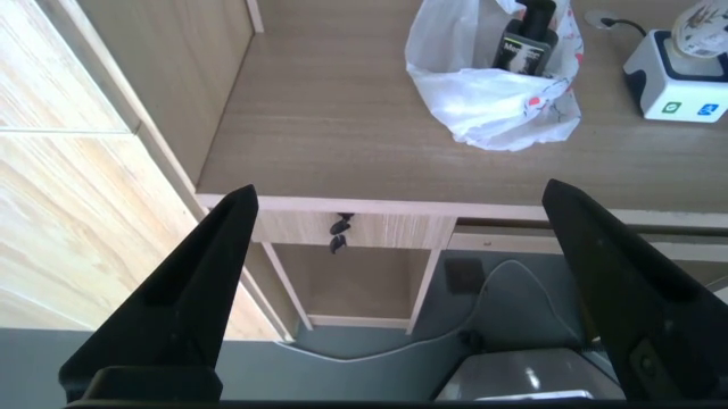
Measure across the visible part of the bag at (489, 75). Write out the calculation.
Physical size ~ 20.4 cm
Opposite edges: (411, 75), (575, 75)
Size in pixels = 575 - 411 = 164 px
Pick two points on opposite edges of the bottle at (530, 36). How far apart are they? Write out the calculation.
Physical size ~ 6.2 cm
Opposite edges: (506, 28), (555, 45)
Size in pixels = sqrt((555 - 506)**2 + (45 - 28)**2) = 52 px
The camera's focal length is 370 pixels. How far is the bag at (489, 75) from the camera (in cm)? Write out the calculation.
Distance from the camera = focal length * physical size / size in pixels = 370 * 20.4 / 164 = 46.0 cm
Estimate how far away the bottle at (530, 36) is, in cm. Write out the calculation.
Distance from the camera = focal length * physical size / size in pixels = 370 * 6.2 / 52 = 44.1 cm
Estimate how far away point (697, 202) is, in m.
0.442
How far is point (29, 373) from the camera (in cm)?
104.0
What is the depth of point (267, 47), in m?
0.600
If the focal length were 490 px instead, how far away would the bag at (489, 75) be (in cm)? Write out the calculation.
Distance from the camera = focal length * physical size / size in pixels = 490 * 20.4 / 164 = 61.0 cm
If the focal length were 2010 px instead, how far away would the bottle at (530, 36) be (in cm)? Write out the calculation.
Distance from the camera = focal length * physical size / size in pixels = 2010 * 6.2 / 52 = 239.7 cm
